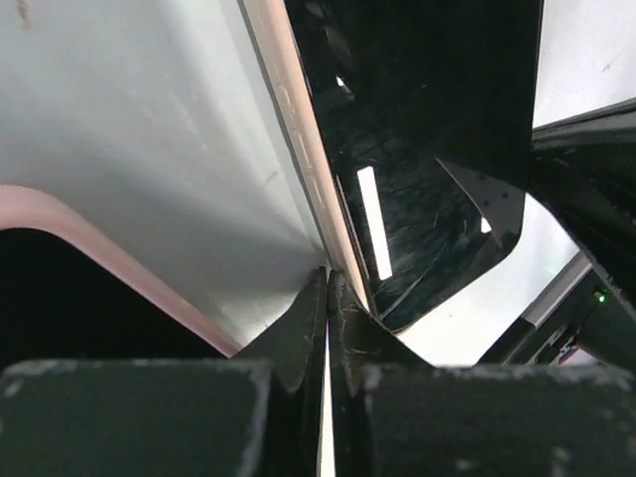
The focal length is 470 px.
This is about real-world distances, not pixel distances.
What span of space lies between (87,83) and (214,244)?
1.88 inches

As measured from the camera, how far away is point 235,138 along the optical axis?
107mm

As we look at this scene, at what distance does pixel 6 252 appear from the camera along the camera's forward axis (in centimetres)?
7.6

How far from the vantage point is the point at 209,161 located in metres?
0.105

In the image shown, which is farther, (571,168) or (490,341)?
(490,341)

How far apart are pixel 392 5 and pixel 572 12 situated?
112mm

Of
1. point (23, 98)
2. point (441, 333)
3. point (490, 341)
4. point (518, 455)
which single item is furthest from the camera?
point (490, 341)

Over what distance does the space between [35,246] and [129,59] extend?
3.6cm

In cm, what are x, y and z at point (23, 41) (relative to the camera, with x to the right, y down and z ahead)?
(-4.6, -3.1, 7.3)

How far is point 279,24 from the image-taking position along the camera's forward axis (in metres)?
0.091

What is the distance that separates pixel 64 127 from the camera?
3.26 inches

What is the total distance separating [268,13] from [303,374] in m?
0.066

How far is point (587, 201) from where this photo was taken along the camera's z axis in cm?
14.5

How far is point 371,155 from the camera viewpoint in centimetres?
12.7

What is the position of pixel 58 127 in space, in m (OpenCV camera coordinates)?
(-0.045, -0.019, 0.082)

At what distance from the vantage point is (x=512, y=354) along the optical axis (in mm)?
343

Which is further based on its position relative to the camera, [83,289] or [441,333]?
[441,333]

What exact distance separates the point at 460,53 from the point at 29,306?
0.115 m

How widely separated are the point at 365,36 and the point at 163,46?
4.4 centimetres

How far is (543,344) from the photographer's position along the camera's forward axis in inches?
14.50

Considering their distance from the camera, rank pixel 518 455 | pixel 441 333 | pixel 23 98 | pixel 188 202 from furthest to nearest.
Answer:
1. pixel 441 333
2. pixel 188 202
3. pixel 23 98
4. pixel 518 455

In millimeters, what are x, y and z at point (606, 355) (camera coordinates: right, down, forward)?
(233, 94, 373)

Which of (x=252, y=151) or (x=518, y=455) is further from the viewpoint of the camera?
(x=252, y=151)
